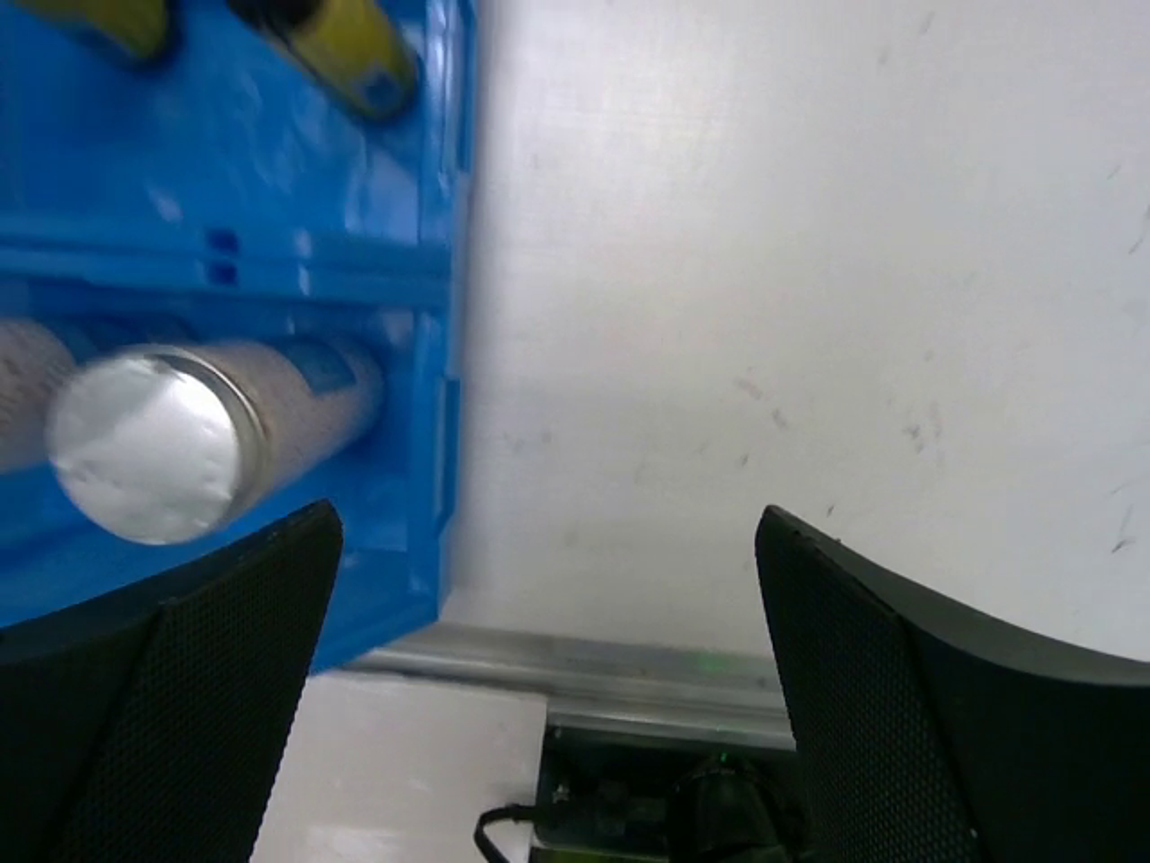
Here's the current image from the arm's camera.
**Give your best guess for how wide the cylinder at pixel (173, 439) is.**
0.06 m

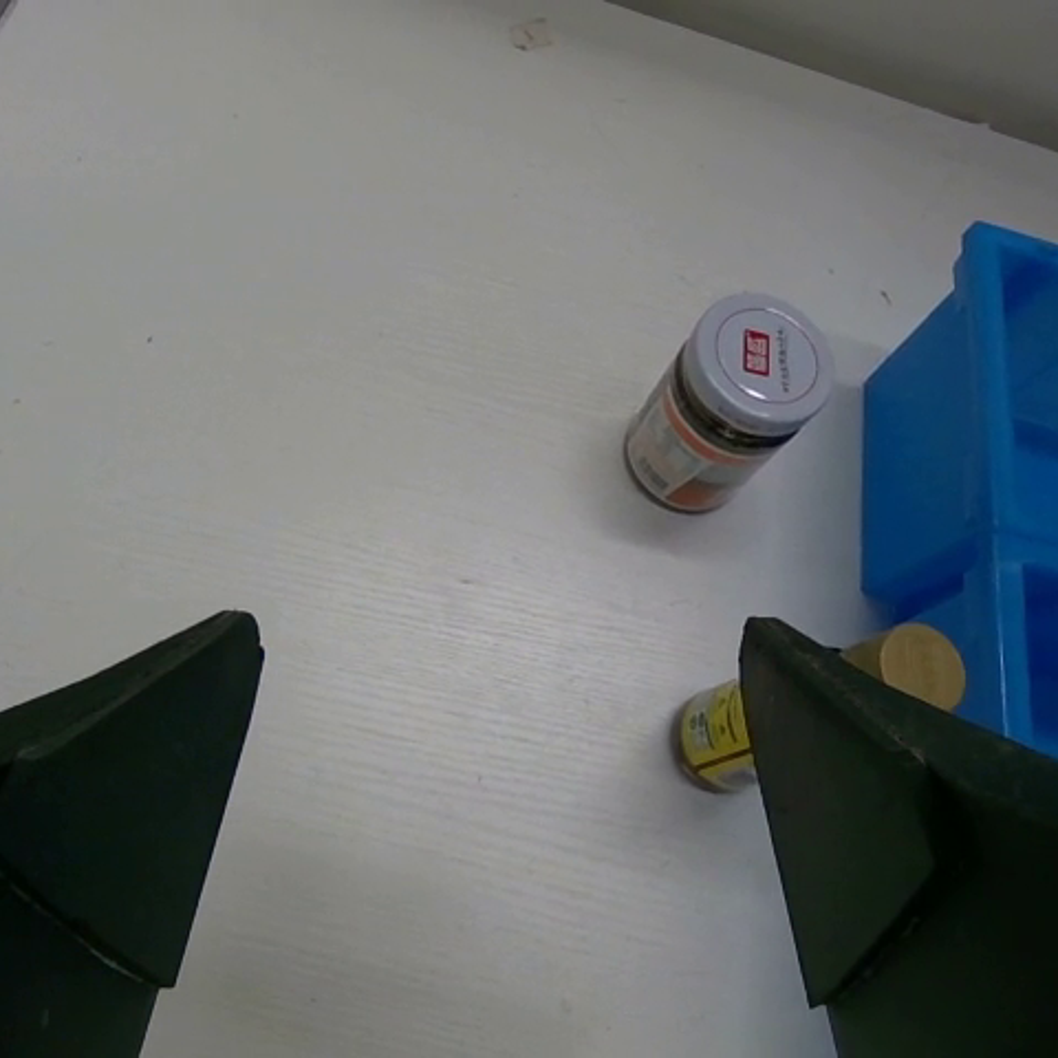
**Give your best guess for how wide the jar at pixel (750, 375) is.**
0.06 m

